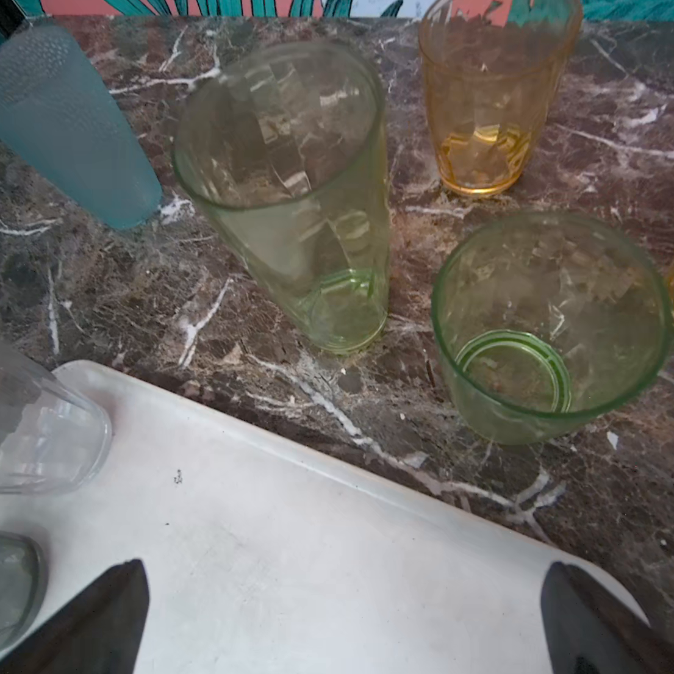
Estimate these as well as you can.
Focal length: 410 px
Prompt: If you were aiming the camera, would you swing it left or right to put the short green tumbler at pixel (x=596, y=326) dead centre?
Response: right

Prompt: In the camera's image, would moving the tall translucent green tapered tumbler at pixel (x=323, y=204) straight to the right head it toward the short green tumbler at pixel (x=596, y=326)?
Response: yes

